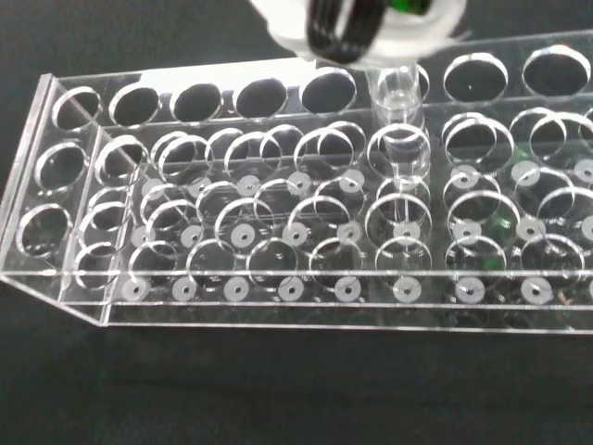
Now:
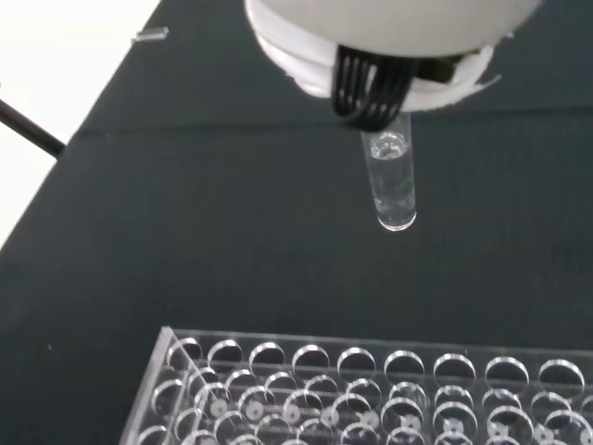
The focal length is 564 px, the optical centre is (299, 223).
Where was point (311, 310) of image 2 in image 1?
hidden
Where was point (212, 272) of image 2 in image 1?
[128, 27]
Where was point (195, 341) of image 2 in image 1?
[91, 89]
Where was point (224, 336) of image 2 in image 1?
[132, 76]
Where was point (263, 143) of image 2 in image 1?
out of view
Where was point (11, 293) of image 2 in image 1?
out of view
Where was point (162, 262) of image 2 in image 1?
[61, 24]
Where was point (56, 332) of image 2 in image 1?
out of view
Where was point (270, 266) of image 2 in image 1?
[205, 11]
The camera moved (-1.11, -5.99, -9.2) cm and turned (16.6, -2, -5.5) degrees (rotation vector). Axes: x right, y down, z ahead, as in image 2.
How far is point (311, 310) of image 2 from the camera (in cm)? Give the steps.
In image 1: hidden, so can't triangulate
Estimated depth ≈ 39.9 cm
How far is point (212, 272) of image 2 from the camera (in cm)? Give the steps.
In image 1: (128, 27)
Lens distortion: small
With the camera's turn undone = (128, 27) rotated by (-16.6, 2, 5.5) degrees = (169, 185)
Parallax in y = 185 - 272 = -87 px
Pixels from centre = 185 - 223 = -38 px
Depth = (focal length × move down - pixels from centre × move ahead) / parallax = (564 × (-5.99) - (-38) × (-9.2)) / (-87) = (-3378.36 - 349.6) / (-87) = -3727.96 / (-87) = 42.9 cm
